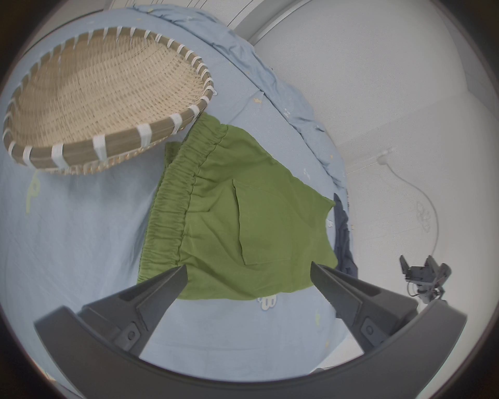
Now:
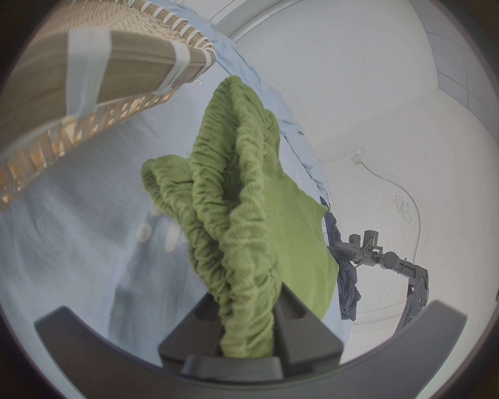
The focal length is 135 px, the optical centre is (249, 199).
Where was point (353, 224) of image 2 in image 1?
[371, 226]
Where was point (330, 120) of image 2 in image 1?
[358, 117]
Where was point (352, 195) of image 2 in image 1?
[373, 197]
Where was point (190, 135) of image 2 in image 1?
hidden
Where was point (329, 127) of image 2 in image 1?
[357, 125]
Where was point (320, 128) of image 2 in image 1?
[348, 126]
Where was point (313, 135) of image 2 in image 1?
[340, 132]
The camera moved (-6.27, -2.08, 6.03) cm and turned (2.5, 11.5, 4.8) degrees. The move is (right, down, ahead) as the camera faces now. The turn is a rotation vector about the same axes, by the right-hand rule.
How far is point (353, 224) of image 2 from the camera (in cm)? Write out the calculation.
Match in image 1: (371, 226)
Lens distortion: too large to triangulate
Depth: about 85.9 cm
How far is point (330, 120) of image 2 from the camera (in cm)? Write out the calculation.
Match in image 1: (358, 117)
Lens distortion: too large to triangulate
Depth: about 133.4 cm
